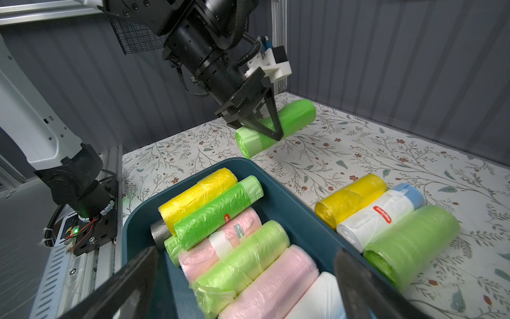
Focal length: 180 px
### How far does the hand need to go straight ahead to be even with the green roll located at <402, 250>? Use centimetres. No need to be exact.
9 cm.

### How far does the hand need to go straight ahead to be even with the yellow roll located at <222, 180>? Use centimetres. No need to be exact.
20 cm.

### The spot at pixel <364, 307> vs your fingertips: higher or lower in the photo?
Lower.

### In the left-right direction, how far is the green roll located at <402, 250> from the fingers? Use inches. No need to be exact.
Right by 8 in.

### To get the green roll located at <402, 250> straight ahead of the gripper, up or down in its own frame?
Down.

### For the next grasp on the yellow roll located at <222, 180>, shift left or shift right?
Left.

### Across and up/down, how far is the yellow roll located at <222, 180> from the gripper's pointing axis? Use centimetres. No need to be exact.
Left by 5 cm / down by 9 cm.

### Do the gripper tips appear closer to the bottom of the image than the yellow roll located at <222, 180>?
Yes.

